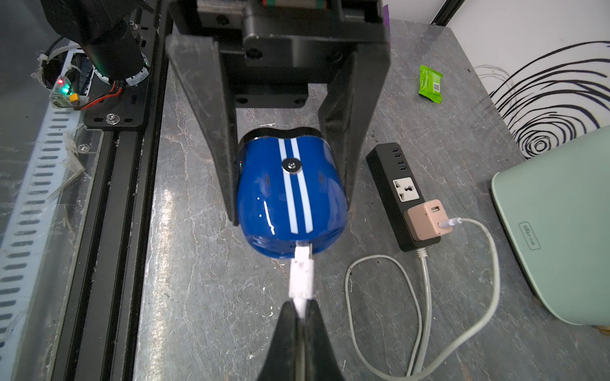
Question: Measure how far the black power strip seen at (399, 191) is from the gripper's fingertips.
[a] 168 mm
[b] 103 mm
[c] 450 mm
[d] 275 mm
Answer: d

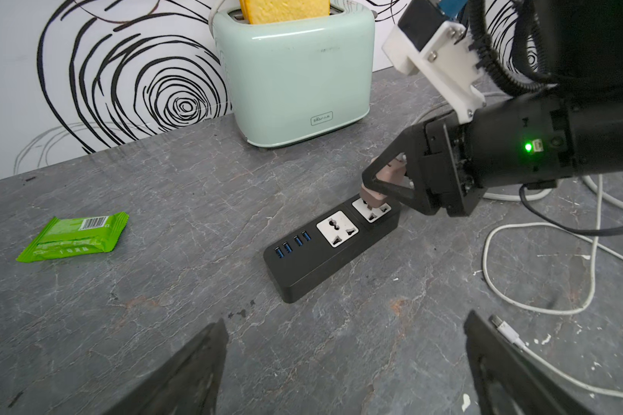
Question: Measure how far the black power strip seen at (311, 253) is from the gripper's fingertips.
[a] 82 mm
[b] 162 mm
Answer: b

